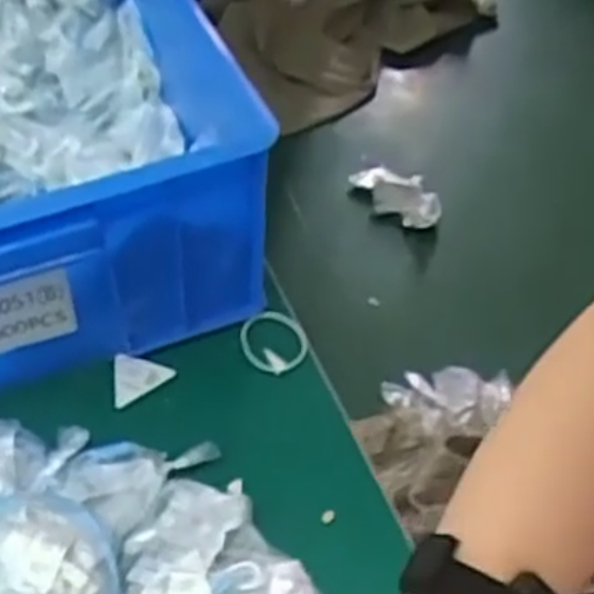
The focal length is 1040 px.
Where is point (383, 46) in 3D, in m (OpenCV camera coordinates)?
(0.162, -0.481, 2.037)

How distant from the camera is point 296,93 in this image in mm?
2019

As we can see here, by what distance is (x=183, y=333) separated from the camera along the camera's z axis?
2.287 feet

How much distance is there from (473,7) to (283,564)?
1.826 meters

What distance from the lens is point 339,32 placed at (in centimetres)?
208.4

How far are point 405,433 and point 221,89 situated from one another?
85.0 cm

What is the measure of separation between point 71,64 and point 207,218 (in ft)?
0.650

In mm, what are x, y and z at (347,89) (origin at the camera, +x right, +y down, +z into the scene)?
(94, -398, 2025)

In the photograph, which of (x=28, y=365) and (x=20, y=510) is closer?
(x=20, y=510)

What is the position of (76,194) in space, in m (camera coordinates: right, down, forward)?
(-0.120, -0.056, 0.559)

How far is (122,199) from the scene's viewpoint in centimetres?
56.9

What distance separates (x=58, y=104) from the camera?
75.6 cm

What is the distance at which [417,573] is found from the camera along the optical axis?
41.3 centimetres

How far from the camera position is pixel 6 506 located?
57.8 centimetres

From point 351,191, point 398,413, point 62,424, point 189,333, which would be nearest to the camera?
point 62,424

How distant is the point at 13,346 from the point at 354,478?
0.228 meters

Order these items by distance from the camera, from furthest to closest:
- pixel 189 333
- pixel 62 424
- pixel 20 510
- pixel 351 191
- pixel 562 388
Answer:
1. pixel 351 191
2. pixel 189 333
3. pixel 62 424
4. pixel 20 510
5. pixel 562 388

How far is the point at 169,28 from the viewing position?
709 millimetres

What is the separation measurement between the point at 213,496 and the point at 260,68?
1473mm

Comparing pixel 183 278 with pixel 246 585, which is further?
pixel 183 278

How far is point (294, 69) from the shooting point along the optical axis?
2.004 meters

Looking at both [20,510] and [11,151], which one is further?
[11,151]

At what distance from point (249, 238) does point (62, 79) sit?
0.647 ft
